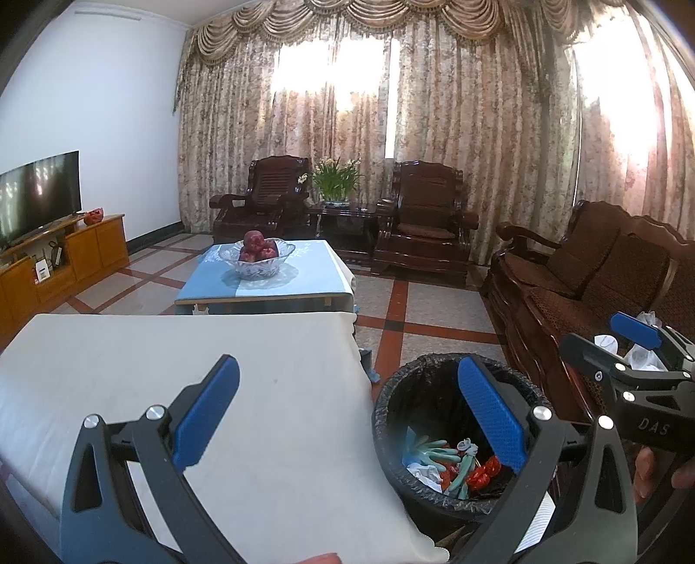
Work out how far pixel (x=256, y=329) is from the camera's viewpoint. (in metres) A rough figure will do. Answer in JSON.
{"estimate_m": 0.6}
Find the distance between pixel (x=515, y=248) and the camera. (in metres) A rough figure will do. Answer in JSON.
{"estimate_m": 1.7}
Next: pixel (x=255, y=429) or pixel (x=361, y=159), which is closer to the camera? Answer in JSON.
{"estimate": "pixel (x=255, y=429)"}
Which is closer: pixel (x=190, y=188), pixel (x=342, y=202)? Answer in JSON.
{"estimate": "pixel (x=342, y=202)"}
